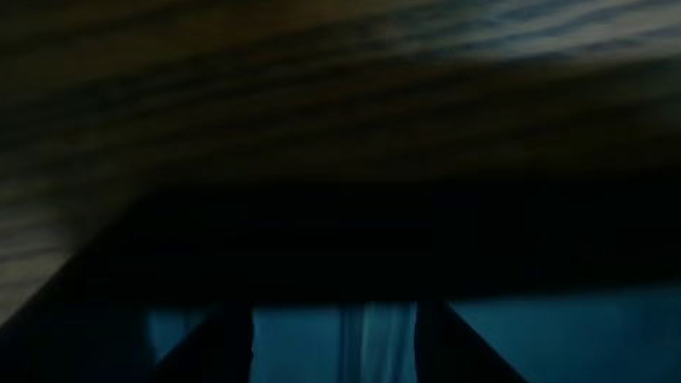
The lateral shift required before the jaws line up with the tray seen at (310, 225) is 0.5 cm left.
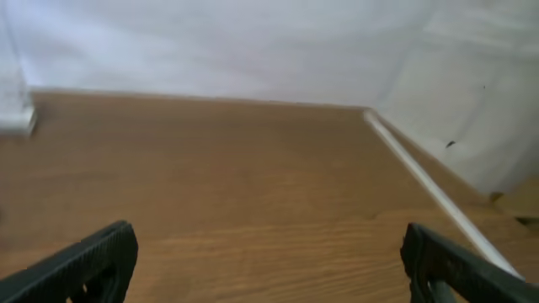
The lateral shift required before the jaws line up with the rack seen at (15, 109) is 35.3 cm left.
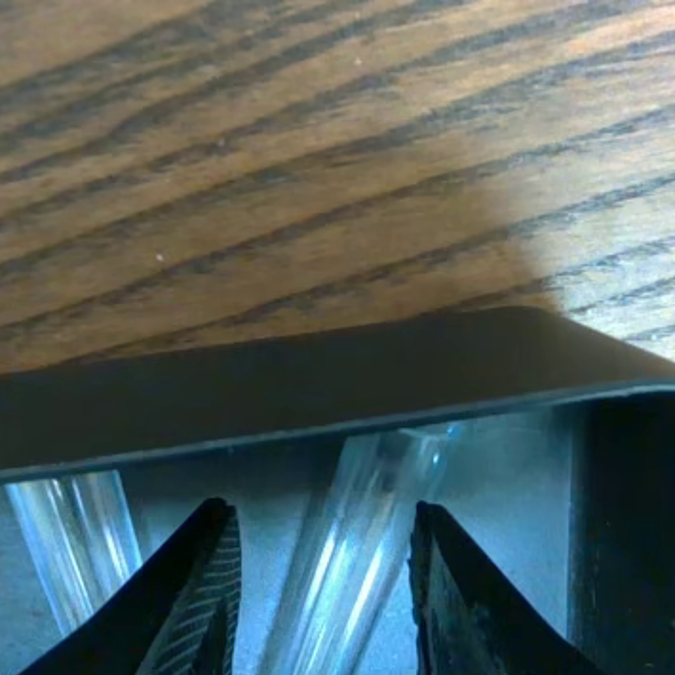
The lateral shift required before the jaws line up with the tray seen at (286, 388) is 0.4 cm left.
